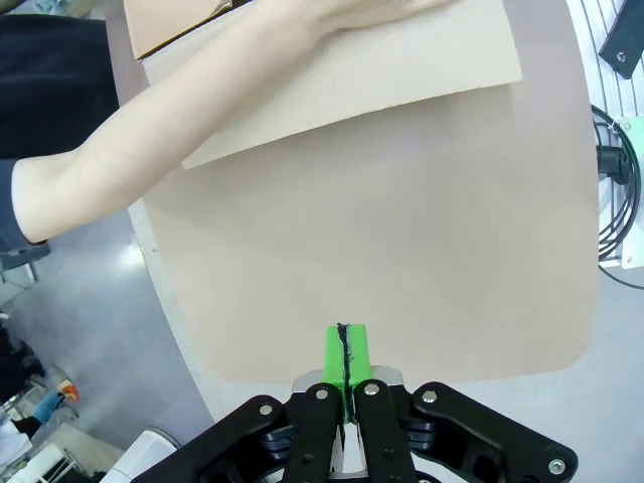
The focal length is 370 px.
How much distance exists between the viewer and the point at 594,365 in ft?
3.68

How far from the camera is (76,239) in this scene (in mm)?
1901

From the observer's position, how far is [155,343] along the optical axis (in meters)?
1.97

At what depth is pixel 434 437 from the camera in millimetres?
100

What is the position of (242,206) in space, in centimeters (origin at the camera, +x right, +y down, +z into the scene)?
(-9.9, -5.1, 45.1)

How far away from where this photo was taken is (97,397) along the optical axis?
100.61 inches

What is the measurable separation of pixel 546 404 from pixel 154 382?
2.26 metres

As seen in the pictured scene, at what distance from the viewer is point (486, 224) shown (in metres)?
0.37

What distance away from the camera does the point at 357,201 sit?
404 millimetres

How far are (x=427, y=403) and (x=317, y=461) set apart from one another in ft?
0.13

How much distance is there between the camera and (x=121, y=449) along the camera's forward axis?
2821 mm

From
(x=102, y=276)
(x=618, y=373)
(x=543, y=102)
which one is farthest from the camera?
(x=102, y=276)

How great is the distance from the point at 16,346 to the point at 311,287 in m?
4.41

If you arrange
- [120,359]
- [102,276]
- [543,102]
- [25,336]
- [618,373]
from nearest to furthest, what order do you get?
1. [543,102]
2. [618,373]
3. [102,276]
4. [120,359]
5. [25,336]

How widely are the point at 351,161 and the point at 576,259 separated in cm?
28.4

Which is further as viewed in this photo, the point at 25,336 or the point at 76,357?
the point at 25,336

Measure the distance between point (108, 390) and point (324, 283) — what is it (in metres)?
2.83

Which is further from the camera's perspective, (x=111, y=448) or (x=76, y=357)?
(x=111, y=448)

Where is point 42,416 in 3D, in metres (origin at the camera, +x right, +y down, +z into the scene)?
(-2.530, 1.542, 2.363)

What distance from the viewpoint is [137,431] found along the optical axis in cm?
251.3

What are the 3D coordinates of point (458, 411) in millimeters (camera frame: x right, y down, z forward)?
(41, 49, 96)

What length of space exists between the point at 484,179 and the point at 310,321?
11.15 inches
